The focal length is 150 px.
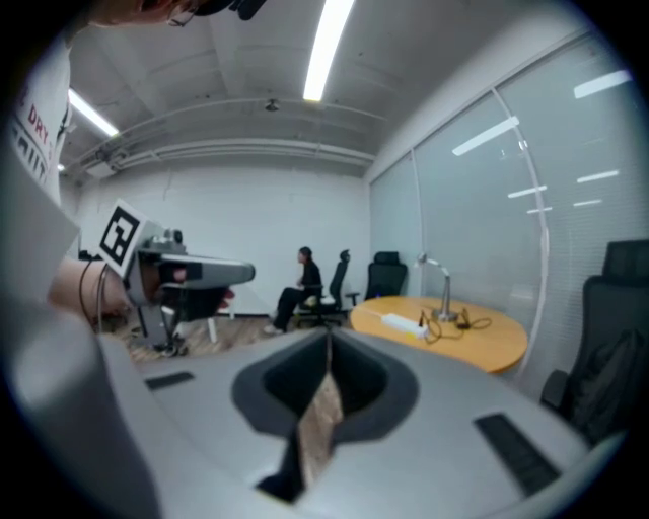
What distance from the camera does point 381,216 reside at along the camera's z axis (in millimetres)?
2216

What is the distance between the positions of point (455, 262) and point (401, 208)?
979 millimetres

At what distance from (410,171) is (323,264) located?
6.065ft

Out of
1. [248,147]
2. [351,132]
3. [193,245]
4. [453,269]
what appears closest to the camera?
[453,269]

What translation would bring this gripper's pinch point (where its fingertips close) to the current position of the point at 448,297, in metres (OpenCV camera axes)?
(0.673, 0.178, 0.589)

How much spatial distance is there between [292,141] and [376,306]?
2386mm

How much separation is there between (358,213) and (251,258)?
6.600 ft

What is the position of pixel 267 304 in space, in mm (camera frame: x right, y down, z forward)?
(-1002, 815, 2369)

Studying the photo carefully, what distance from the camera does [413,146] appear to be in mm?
1419

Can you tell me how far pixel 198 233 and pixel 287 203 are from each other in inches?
64.22

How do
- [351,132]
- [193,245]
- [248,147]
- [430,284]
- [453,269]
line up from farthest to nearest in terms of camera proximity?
[351,132], [193,245], [248,147], [430,284], [453,269]

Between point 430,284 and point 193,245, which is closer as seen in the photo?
point 430,284

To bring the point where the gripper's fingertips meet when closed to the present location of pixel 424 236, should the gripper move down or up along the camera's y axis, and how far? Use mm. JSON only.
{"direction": "up", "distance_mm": 249}

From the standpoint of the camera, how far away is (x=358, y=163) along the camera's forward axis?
7.945 feet

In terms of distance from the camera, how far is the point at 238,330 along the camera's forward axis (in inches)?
71.95

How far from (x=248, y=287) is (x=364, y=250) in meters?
2.084

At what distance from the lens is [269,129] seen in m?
2.157

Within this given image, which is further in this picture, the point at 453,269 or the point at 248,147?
the point at 248,147

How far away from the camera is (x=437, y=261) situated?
4.138ft

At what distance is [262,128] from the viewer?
2.127 meters

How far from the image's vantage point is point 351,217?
2.677 m

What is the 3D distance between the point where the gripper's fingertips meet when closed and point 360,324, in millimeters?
678

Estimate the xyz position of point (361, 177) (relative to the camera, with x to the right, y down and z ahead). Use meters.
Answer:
(0.661, -1.518, 2.752)

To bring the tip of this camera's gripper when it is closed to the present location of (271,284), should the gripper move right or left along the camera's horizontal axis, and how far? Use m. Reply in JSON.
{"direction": "left", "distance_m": 0.915}

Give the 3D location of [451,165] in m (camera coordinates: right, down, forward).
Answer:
(1.103, -0.800, 1.015)

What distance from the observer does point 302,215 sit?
250.6 centimetres

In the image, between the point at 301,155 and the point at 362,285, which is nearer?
the point at 301,155
